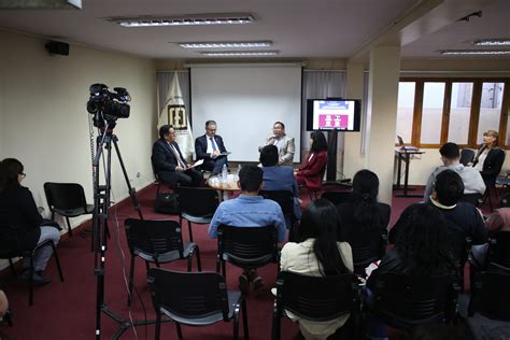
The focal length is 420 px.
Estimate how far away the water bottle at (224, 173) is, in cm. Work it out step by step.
Endpoints: (225, 164), (223, 180)
Actual size ≈ 22.1 cm
Apparent size = √((225 - 223)² + (180 - 164)²) = 16 px
Distance = focal length · actual size / apparent size = 420 · 22.1 / 16 = 580.1 cm
